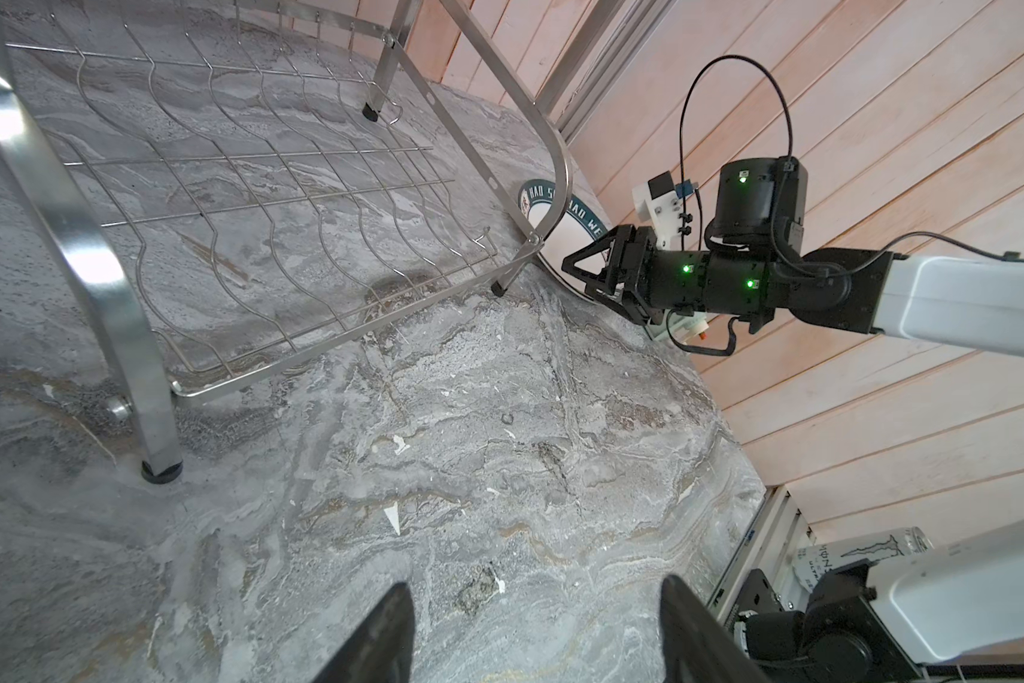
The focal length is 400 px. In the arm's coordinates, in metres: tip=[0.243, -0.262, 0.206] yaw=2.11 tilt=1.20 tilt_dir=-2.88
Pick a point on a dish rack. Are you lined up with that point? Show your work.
Dish rack: at (222, 151)
Spot straight below the gripper: (328, 660)
Offset right in the image: about -0.165 m
Offset up in the image: about 0.298 m
Image right, in the arm's axes = (cos(yaw), sin(yaw)) = (cos(2.11), sin(2.11)) = (-0.513, 0.858)
Image up, in the arm's axes = (-sin(yaw), cos(yaw)) = (-0.858, -0.513)
Move = offset right * image right + offset up * image up = -0.165 * (-0.513, 0.858) + 0.298 * (-0.858, -0.513) = (-0.171, -0.294) m
New position = tip + move = (0.243, -0.262) + (-0.171, -0.294) = (0.072, -0.556) m
Length of the move = sqrt((-0.171)^2 + (-0.294)^2) = 0.340 m
Lined up (within 0.02 m)? 0.340 >= 0.02, so no
